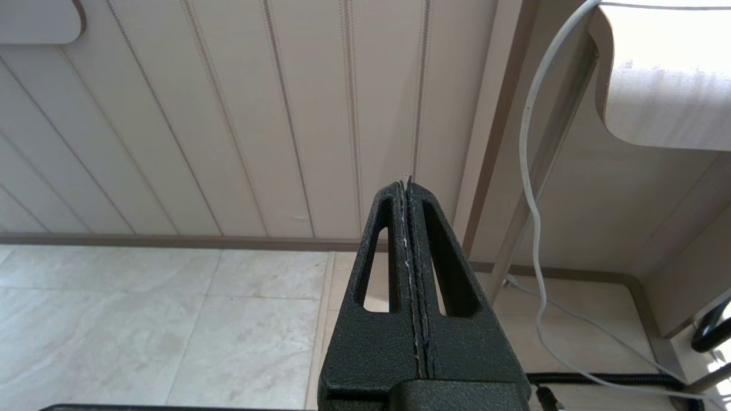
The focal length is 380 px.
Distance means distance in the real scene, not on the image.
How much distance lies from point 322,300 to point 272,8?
62.5 centimetres

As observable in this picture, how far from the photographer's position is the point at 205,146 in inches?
31.06

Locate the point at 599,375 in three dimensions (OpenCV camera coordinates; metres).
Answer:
(0.487, 0.354, 0.775)

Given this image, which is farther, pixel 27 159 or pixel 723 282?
pixel 27 159

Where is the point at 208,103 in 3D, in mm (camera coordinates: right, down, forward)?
(-293, -190, 717)

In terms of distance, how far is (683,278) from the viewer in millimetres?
777

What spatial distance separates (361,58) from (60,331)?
917 mm

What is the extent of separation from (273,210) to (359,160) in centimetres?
26.4

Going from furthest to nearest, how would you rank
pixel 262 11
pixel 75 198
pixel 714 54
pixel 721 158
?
pixel 75 198, pixel 721 158, pixel 262 11, pixel 714 54

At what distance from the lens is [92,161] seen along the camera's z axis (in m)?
0.83

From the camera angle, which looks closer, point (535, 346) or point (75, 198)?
point (535, 346)

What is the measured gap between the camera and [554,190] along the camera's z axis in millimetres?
764

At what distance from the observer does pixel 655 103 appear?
24.3cm

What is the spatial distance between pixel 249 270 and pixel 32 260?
595mm

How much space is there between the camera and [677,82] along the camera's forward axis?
236 millimetres

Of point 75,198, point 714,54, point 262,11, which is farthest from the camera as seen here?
point 75,198

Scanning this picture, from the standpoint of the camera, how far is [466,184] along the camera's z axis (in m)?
0.79

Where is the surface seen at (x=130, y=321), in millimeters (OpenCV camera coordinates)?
(-546, 271, 888)

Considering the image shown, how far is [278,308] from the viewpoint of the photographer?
89.9 centimetres

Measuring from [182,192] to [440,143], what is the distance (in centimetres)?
59.6

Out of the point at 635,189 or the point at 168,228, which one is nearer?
the point at 635,189

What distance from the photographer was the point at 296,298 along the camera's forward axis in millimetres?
919

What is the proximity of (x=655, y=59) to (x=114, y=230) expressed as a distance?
114.9 cm
